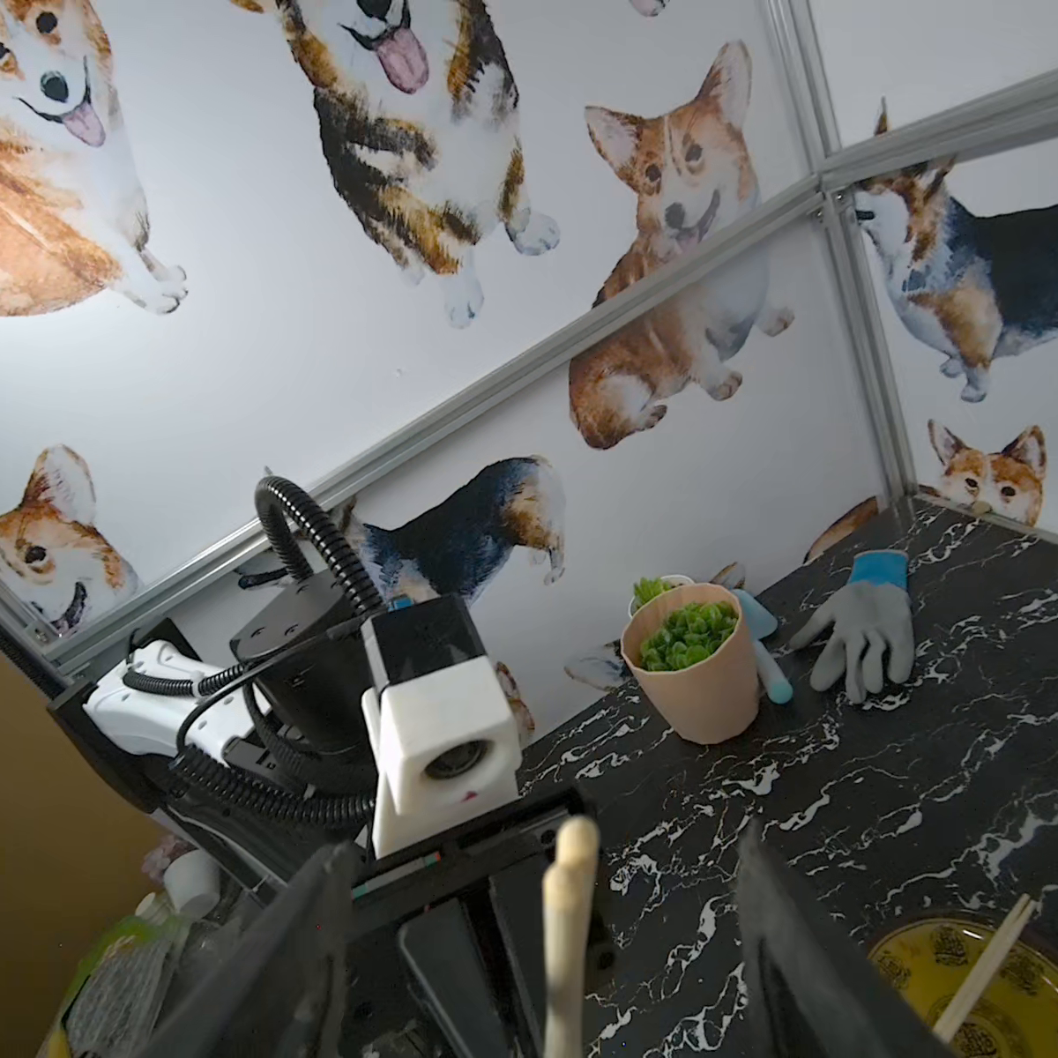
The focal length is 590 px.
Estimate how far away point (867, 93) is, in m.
0.63
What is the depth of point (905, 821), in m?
0.50
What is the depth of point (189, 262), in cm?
58.2
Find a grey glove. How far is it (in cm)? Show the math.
Pixel: (866, 611)
Opposite edges: (829, 598), (912, 665)
Span in the image = √((912 − 829)² + (665 − 598)²) = 107 px
Actual span ≈ 11.5 cm
Depth = focal length × actual span / span in the image = 590 × 11.5 / 107 = 63.4 cm
